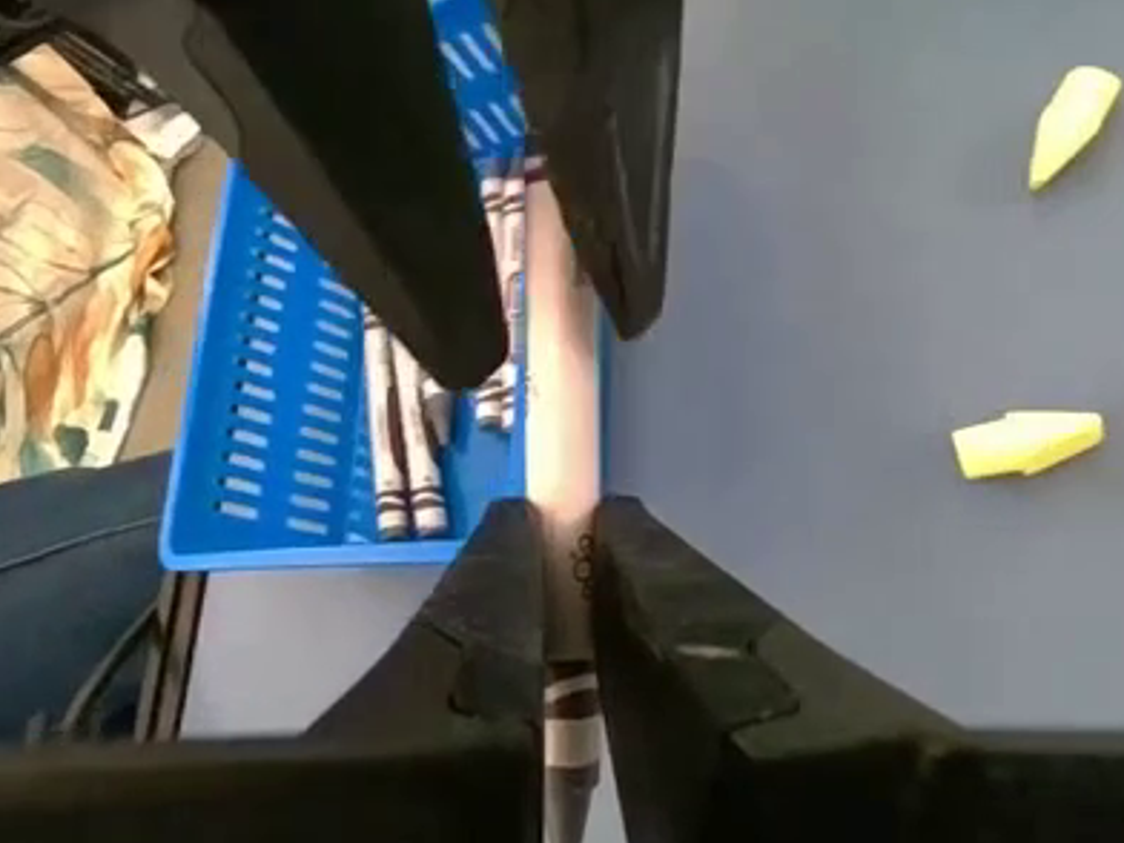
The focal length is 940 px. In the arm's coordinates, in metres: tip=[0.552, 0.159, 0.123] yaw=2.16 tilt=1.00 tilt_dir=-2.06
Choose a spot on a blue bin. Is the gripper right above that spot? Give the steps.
Blue bin: pixel (270, 503)
Spot straight below the gripper: (857, 691)
Gap right in the picture ≈ -0.142 m
Gap up in the picture ≈ 0.060 m
Picture right, in the arm's axes = (cos(yaw), sin(yaw)) = (cos(2.16), sin(2.16)) = (-0.556, 0.831)
Picture up, in the arm's axes = (-sin(yaw), cos(yaw)) = (-0.831, -0.556)
Move = gap right * picture right + gap up * picture up = -0.142 * (-0.556, 0.831) + 0.060 * (-0.831, -0.556) = (0.029, -0.151) m
Target = tip + move = (0.552, 0.159) + (0.029, -0.151) = (0.581, 0.008) m
Distance to move = sqrt(0.029^2 + (-0.151)^2) = 0.154 m
Lined up (within 0.02 m)? 0.154 >= 0.02, so no
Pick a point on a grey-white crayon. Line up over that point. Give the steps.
Grey-white crayon: pixel (379, 371)
Spot straight below the gripper: (857, 691)
Gap right in the picture ≈ -0.118 m
Gap up in the picture ≈ 0.102 m
Picture right, in the arm's axes = (cos(yaw), sin(yaw)) = (cos(2.16), sin(2.16)) = (-0.556, 0.831)
Picture up, in the arm's axes = (-sin(yaw), cos(yaw)) = (-0.831, -0.556)
Move = gap right * picture right + gap up * picture up = -0.118 * (-0.556, 0.831) + 0.102 * (-0.831, -0.556) = (-0.019, -0.155) m
Target = tip + move = (0.552, 0.159) + (-0.019, -0.155) = (0.533, 0.004) m
Distance to move = sqrt((-0.019)^2 + (-0.155)^2) = 0.156 m
Lined up before moving (within 0.02 m)? 0.156 >= 0.02, so no
